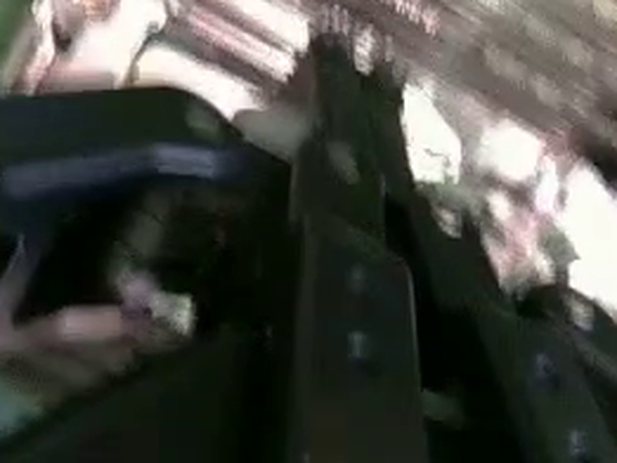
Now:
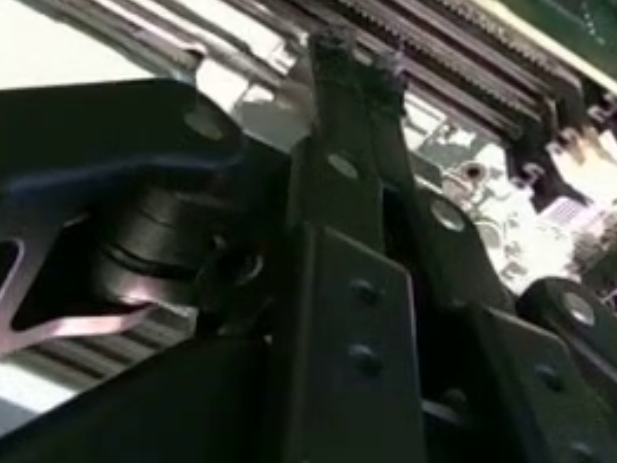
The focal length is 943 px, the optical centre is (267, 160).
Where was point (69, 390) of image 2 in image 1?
out of view
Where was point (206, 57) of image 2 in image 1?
hidden
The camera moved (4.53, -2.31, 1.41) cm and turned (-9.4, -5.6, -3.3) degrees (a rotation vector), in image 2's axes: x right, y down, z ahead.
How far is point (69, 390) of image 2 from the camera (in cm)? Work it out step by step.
In image 1: out of view, so can't triangulate
Estimated depth ≈ 24.9 cm
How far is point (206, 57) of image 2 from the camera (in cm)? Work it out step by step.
In image 1: hidden, so can't triangulate
Estimated depth ≈ 17.1 cm
